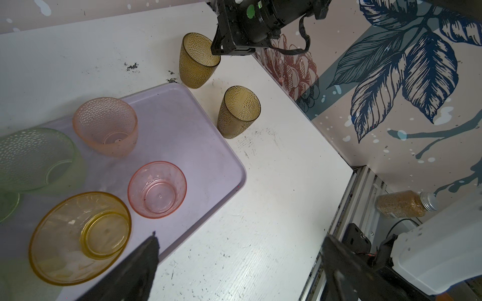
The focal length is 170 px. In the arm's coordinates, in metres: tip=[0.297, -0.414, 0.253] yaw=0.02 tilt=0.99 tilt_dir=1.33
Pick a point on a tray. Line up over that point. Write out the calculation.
Tray: at (182, 135)
Spot straight below the gripper: (186, 242)
Gap right in the image ≈ -0.034 m
Gap up in the image ≈ 0.185 m
Image right, in the arm's axes = (cos(yaw), sin(yaw)) = (cos(0.02), sin(0.02)) = (1.000, 0.020)
Image up, in the arm's axes = (-sin(yaw), cos(yaw)) = (-0.020, 1.000)
Move = gap right * image right + gap up * image up = -0.034 * (1.000, 0.020) + 0.185 * (-0.020, 1.000) = (-0.038, 0.184) m
New position = tip + move = (0.297, -0.414) + (-0.038, 0.184) = (0.259, -0.230) m
Distance to move = sqrt((-0.038)^2 + 0.184^2) = 0.188 m
Lined up before moving (within 0.02 m)? 0.188 >= 0.02, so no
